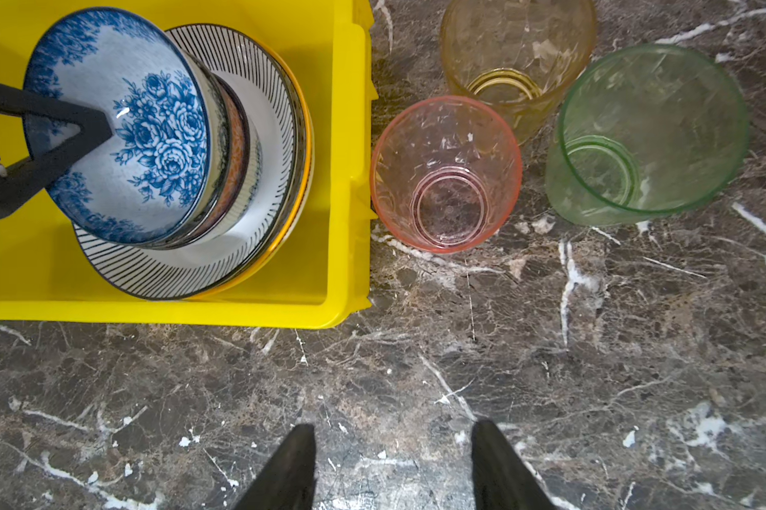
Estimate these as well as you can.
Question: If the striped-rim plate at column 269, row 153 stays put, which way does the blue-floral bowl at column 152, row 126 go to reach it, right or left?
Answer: Right.

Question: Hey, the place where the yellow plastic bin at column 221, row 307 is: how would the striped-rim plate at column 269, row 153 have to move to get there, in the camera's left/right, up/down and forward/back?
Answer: Left by 0.2 centimetres, down by 10.1 centimetres, back by 7.1 centimetres.

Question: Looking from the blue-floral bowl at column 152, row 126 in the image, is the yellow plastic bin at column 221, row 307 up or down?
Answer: Down.

